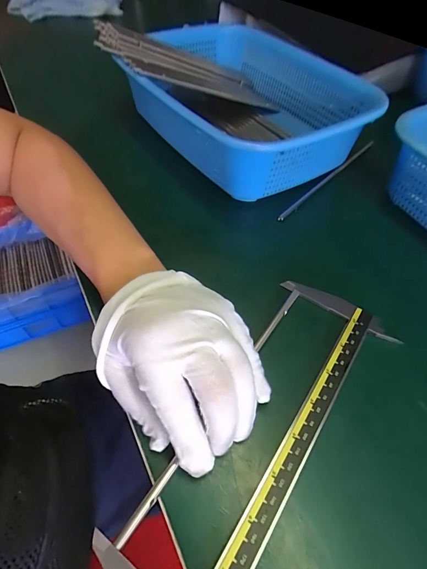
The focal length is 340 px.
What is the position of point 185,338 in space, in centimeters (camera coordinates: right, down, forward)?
(-1.5, 2.9, 18.3)

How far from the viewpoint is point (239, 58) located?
0.416 meters

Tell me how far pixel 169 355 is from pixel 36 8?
0.683m

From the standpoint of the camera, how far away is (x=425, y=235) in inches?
12.56

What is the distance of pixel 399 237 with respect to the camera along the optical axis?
13.11 inches

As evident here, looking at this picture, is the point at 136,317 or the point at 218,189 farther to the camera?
the point at 218,189

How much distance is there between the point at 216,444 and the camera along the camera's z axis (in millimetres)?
188

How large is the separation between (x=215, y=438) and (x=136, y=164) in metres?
0.432

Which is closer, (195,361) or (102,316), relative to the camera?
(195,361)

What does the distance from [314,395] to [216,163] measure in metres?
0.223

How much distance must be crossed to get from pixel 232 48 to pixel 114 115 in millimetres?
242

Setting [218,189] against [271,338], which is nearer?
[271,338]

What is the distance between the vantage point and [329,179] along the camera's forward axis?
0.380m

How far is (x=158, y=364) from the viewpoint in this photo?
0.582 ft

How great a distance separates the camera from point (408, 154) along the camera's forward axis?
12.11 inches

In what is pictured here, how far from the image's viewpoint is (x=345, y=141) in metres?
0.326

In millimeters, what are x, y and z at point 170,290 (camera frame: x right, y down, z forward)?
(-27, 4, 211)

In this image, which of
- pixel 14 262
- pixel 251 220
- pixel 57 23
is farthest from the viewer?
pixel 14 262

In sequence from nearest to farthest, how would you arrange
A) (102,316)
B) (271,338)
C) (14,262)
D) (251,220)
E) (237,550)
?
(237,550), (102,316), (271,338), (251,220), (14,262)

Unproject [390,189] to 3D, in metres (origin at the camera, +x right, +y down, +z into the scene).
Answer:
(0.183, -0.099, 0.347)

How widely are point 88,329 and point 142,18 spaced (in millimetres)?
845

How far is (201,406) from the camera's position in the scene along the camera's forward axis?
0.178 meters

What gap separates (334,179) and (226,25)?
256 mm
